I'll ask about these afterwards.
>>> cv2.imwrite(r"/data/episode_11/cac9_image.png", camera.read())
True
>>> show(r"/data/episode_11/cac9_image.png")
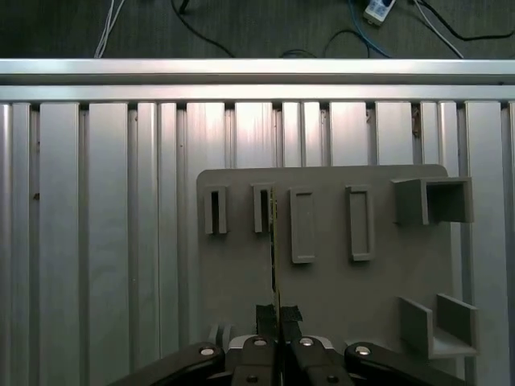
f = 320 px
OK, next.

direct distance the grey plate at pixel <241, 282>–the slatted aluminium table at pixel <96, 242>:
12.2 centimeters
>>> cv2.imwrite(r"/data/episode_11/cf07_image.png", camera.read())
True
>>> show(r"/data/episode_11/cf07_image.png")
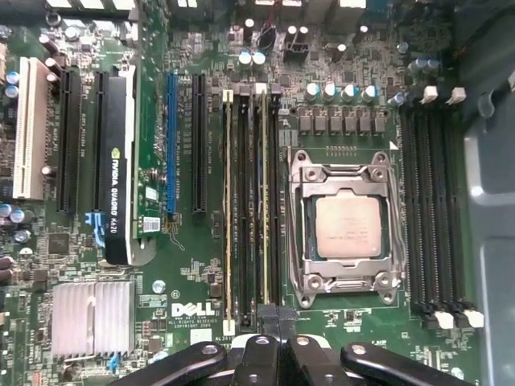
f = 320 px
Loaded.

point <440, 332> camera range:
21.3 centimeters
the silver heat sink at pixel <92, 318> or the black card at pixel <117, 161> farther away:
the silver heat sink
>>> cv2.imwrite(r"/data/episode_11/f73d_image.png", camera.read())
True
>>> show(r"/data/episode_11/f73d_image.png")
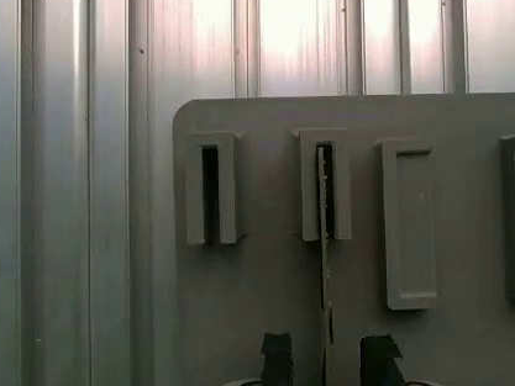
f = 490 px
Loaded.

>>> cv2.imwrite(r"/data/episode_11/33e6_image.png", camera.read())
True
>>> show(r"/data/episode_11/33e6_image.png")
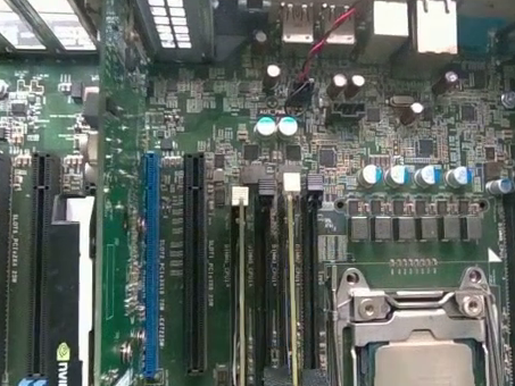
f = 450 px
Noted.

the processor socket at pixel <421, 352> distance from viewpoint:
18.6 centimeters
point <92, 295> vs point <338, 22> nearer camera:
point <92, 295>
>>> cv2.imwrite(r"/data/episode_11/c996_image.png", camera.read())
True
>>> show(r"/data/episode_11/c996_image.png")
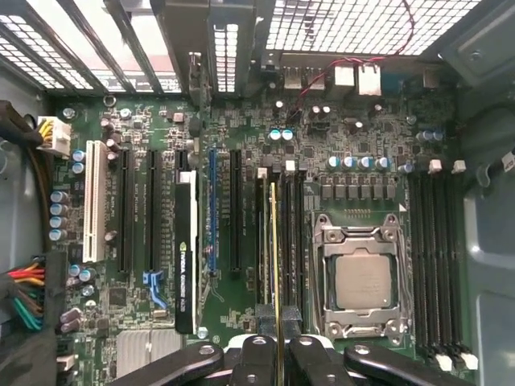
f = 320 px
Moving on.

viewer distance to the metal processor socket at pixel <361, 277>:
24.2 centimeters
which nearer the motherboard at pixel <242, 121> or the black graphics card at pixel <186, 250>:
the black graphics card
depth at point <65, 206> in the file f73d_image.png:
18.8 centimeters
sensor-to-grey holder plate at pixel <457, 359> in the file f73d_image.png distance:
17.5 centimeters
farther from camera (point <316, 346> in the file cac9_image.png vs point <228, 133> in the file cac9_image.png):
point <228, 133> in the file cac9_image.png
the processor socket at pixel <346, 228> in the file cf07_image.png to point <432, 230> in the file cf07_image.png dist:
6.3 centimeters
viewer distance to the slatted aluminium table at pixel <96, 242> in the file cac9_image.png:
25.7 centimeters
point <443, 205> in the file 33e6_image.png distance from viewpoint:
20.0 centimeters
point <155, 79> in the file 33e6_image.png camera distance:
20.0 centimeters
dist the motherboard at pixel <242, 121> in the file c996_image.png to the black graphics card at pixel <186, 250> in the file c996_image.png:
12.2 centimeters
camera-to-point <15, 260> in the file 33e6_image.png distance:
18.6 centimeters
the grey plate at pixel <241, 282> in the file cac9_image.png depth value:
25.4 centimeters
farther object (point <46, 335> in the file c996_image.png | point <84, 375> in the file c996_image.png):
point <84, 375> in the file c996_image.png
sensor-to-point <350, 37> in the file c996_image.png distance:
20.4 centimeters
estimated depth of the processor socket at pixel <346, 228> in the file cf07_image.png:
20.7 centimeters
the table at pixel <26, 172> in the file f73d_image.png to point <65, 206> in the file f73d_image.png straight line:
2.0 centimeters
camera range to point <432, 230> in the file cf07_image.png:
21.7 centimeters
